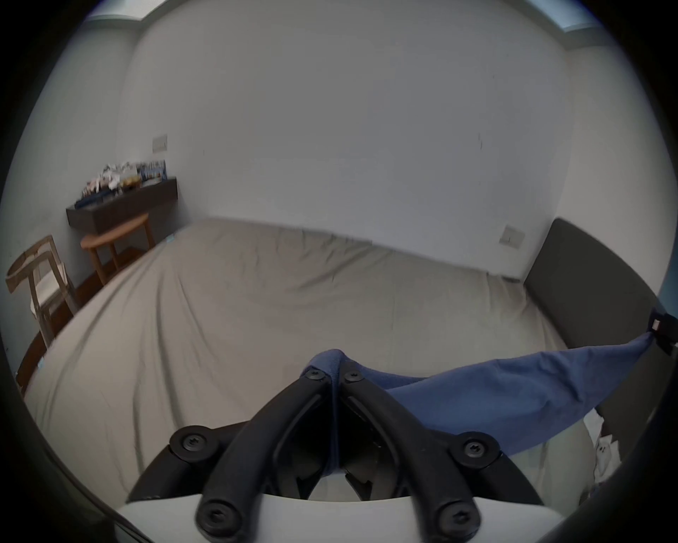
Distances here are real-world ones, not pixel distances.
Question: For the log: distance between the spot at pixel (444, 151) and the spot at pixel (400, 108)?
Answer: About 26.3 cm

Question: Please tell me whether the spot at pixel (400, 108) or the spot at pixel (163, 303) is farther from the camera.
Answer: The spot at pixel (400, 108)

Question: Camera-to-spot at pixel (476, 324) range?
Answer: About 57.8 cm

